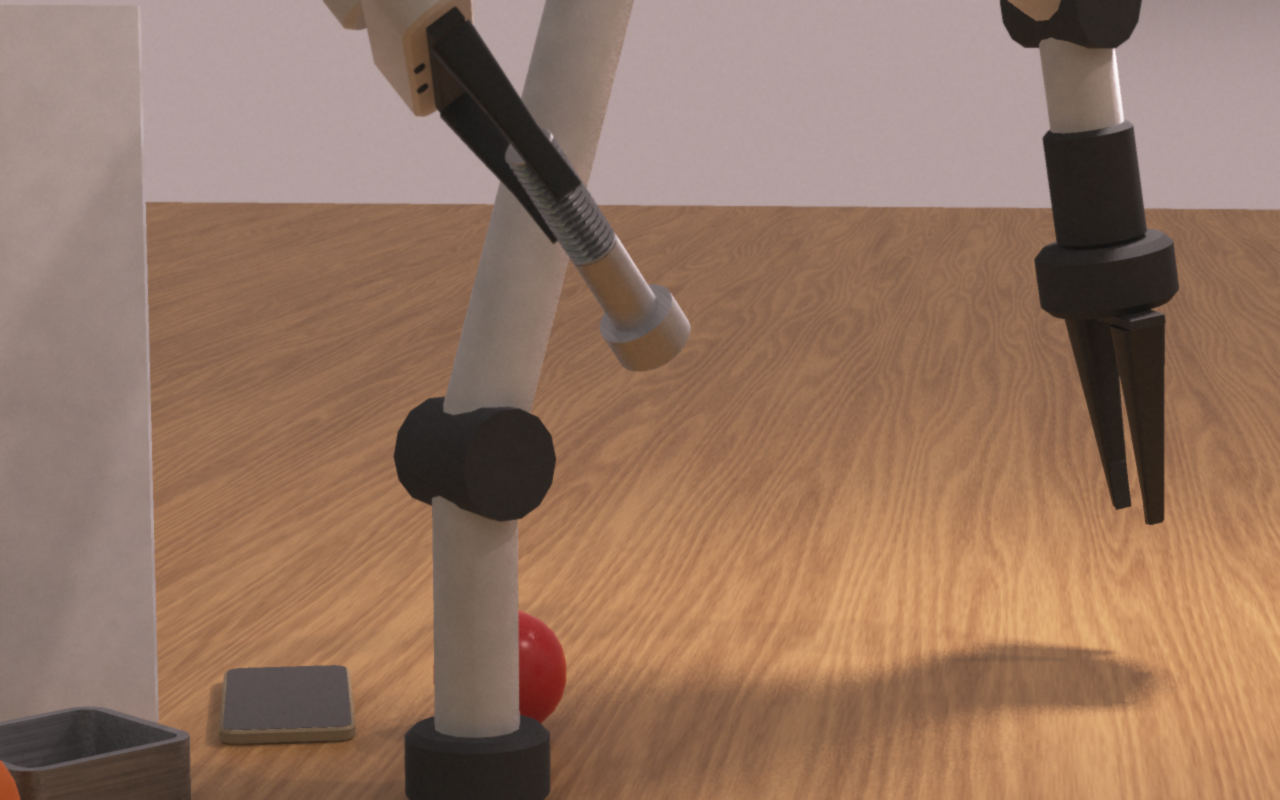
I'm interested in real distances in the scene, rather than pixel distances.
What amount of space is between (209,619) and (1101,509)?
0.729 m

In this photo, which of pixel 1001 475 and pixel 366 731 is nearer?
pixel 366 731

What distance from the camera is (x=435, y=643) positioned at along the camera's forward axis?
131.9cm

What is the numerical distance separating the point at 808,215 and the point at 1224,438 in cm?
293.9

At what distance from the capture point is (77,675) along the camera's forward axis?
145.4cm

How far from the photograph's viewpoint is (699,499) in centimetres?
217.6

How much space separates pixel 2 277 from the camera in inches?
55.53

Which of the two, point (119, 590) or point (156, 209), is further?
point (156, 209)

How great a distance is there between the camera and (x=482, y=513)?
128.5 cm

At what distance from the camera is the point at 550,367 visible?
301.5 cm

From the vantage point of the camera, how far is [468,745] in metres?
1.301

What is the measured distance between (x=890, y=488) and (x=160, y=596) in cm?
65.7

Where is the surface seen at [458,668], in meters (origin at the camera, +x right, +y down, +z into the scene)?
(-0.084, 0.125, 1.309)

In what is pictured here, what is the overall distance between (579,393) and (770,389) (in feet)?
0.635

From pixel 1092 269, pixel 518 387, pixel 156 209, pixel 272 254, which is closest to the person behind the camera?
pixel 518 387

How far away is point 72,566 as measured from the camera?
1.446 meters

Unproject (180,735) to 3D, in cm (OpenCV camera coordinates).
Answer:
(-21.6, 15.8, 132.5)
